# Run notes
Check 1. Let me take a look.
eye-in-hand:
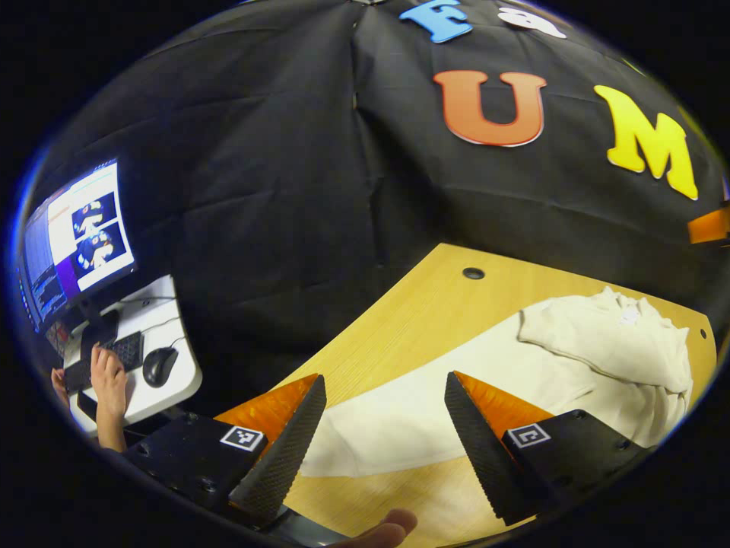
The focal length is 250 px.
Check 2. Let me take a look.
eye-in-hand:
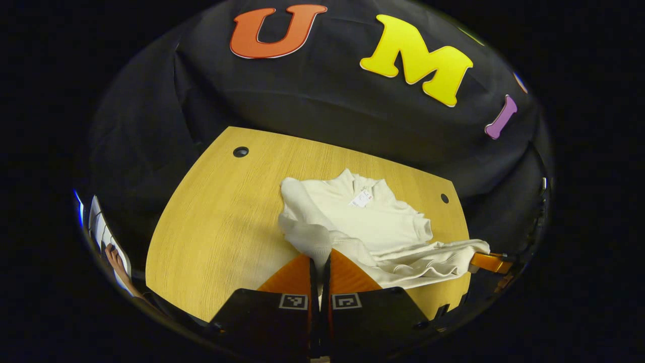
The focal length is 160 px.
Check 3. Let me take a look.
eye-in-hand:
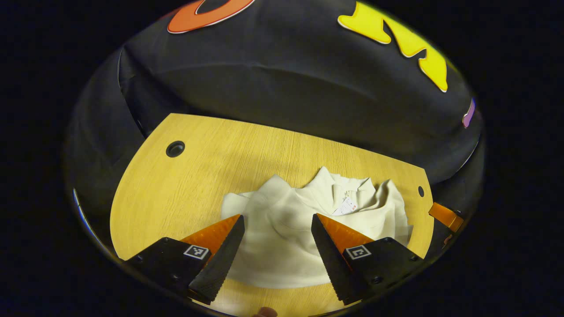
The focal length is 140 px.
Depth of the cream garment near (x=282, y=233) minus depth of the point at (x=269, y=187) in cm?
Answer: -4.3
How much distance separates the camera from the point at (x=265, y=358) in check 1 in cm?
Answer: 87.1
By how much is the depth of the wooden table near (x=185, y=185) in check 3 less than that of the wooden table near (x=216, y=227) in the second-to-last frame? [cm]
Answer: 7.1
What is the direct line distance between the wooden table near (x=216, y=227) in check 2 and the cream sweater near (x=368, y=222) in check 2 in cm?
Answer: 37.7
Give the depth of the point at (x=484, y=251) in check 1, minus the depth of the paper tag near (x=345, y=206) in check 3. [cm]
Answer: 35.9
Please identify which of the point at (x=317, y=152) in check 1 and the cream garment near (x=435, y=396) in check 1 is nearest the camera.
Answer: cream garment near (x=435, y=396) in check 1
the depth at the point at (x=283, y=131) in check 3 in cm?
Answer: 37.3
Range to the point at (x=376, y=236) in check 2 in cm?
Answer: 37.4
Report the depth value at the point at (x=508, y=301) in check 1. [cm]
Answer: 40.1
